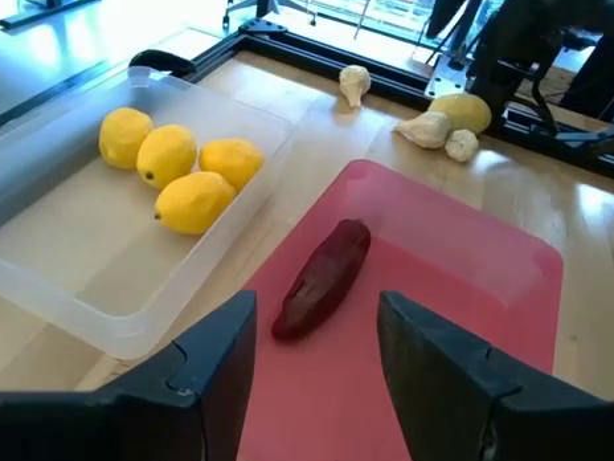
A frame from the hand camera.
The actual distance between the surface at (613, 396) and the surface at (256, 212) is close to 32cm.
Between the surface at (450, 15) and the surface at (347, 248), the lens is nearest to the surface at (347, 248).
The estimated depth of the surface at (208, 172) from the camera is 36cm.
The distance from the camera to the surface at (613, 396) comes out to 34cm.
